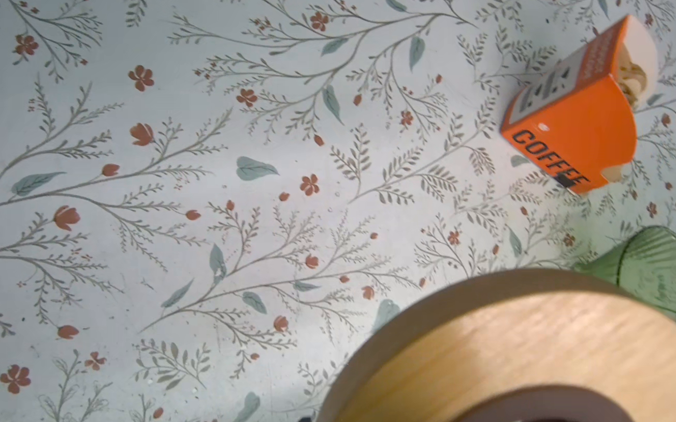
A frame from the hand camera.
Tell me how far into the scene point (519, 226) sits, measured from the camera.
33.9 cm

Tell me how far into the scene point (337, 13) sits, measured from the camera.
32.1 cm

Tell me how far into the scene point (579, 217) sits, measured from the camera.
35.5 cm

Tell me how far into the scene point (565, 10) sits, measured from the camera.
37.3 cm

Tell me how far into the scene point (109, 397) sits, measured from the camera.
25.9 cm

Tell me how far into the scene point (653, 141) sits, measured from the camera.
38.5 cm

